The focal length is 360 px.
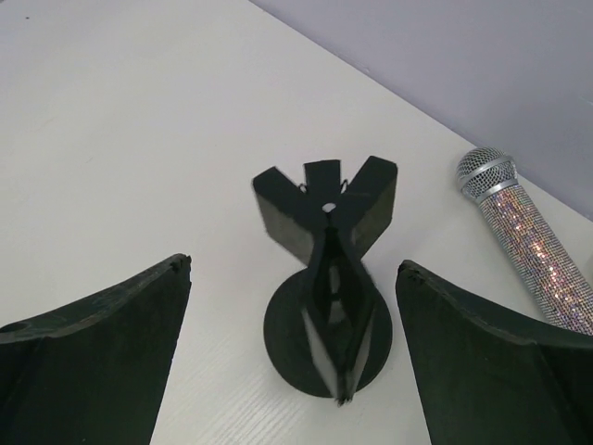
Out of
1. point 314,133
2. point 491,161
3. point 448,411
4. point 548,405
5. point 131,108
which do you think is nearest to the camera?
point 548,405

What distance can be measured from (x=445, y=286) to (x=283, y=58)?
401mm

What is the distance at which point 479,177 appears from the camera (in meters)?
0.317

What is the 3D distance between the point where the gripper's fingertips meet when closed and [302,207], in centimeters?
3.8

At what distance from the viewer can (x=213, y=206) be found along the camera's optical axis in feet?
1.209

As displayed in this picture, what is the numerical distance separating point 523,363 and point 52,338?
0.087 m

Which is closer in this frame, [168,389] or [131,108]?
[168,389]

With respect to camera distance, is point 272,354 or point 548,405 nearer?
point 548,405

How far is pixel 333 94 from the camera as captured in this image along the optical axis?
0.414 meters

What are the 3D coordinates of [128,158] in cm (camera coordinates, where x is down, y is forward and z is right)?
(-7.0, 39.9, -18.8)

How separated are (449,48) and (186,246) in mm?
305

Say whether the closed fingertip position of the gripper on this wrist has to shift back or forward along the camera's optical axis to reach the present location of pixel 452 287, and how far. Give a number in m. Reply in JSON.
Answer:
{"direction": "back", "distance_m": 0.040}

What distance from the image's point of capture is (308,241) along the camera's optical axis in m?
0.116

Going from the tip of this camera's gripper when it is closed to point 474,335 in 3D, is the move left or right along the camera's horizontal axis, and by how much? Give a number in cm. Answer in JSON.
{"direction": "right", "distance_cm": 4.3}

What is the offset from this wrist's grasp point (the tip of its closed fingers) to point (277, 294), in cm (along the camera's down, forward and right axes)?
(4.6, 17.1, -1.5)

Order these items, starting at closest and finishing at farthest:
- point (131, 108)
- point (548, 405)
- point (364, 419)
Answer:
point (548, 405) < point (364, 419) < point (131, 108)

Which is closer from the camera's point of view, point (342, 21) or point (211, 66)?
point (342, 21)

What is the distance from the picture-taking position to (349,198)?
119 mm

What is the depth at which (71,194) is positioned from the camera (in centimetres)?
38.7

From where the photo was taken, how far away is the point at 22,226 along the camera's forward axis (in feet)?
1.231

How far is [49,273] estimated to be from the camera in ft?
1.157

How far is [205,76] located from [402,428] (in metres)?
0.420

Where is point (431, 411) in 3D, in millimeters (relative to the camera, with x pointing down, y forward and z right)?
(57, 108, 40)

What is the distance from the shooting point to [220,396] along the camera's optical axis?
11.76 inches

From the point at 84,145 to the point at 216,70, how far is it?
0.176 metres

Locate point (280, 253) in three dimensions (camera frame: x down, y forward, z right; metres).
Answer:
(0.030, 0.344, -0.017)

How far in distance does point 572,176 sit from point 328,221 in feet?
1.044
